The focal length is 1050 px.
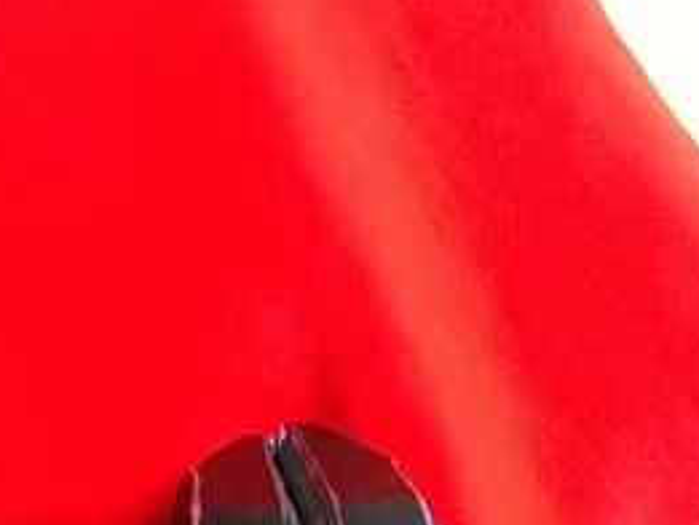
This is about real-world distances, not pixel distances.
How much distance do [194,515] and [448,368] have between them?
3.7 cm

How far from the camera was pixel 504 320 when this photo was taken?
107mm

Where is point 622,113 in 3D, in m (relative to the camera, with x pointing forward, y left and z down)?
(0.121, -0.030, -0.016)

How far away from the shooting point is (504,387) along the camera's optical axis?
0.339ft

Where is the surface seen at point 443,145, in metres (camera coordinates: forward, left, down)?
(0.116, -0.010, -0.012)

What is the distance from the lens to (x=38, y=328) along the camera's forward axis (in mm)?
96

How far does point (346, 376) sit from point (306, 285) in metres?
0.010

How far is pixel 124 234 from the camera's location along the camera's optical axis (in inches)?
4.08

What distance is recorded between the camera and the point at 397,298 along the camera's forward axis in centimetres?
10.3

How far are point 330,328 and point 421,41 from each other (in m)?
0.038

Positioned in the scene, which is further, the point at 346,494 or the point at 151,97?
the point at 151,97

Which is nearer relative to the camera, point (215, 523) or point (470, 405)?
point (215, 523)

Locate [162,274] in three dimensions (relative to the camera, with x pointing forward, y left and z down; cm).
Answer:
(10.2, 1.8, 0.1)

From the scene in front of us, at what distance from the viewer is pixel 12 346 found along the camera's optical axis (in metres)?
0.094

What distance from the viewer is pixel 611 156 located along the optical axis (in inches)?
4.63

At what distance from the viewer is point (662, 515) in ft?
0.327

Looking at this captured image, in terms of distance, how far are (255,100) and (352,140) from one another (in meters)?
0.011

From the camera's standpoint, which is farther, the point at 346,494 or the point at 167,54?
the point at 167,54

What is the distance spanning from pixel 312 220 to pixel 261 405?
20 millimetres

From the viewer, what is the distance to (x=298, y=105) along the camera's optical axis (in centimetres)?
11.2

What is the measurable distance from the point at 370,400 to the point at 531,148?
36 millimetres
